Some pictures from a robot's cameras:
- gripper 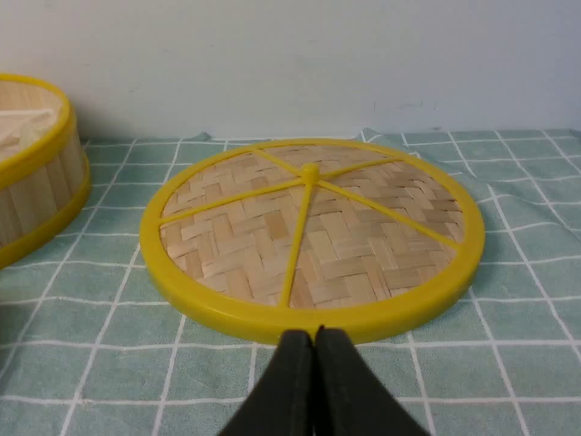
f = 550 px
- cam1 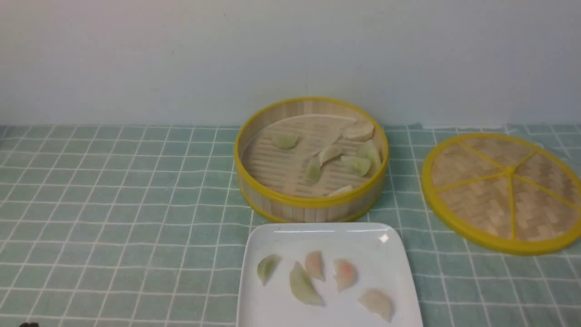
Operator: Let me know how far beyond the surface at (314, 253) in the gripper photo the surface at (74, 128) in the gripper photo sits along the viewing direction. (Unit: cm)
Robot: 11.1
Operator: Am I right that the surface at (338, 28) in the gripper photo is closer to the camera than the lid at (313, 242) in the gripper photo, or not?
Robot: No.
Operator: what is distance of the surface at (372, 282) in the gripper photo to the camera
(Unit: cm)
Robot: 31.7
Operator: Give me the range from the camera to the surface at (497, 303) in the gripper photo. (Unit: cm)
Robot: 32.4
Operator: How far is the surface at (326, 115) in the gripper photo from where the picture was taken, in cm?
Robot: 54.2
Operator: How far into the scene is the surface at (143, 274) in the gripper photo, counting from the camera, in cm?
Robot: 36.6
